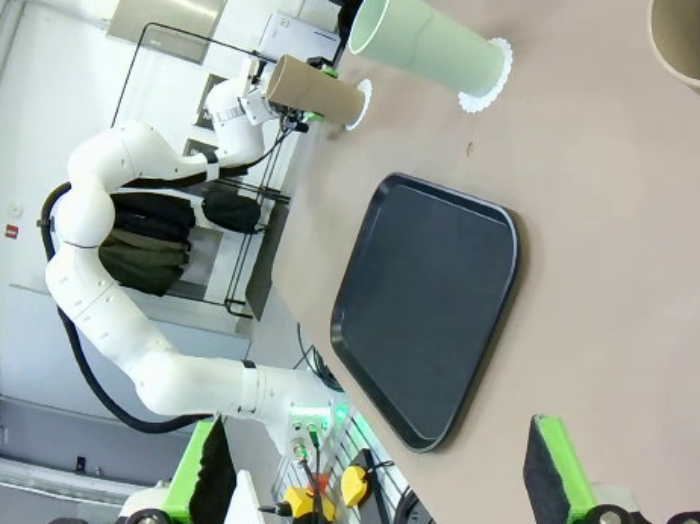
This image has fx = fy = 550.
> what depth is the spot at (252, 3) at
Use cm.
The camera is 401.4cm from the spot at (252, 3).
> From the camera's point of view, is the spot at (47, 364) or the spot at (411, 249) farther away?
The spot at (47, 364), I'd say.
> What is the distance between the camera and the spot at (326, 420), in cm?
The depth is 103.2cm.
> What's the range from the camera to the spot at (378, 226), in cm?
76.4cm or so.
> checking depth order, the spot at (53, 158) or the spot at (546, 203) nearer the camera?
The spot at (546, 203) is closer.
> Between the spot at (47, 364) and the spot at (252, 3), how far is it, in cm?
It comes to 331.1cm.
> Find the distance between the spot at (53, 158) and the spot at (546, 203). Use cm.
Estimated: 423.6cm.
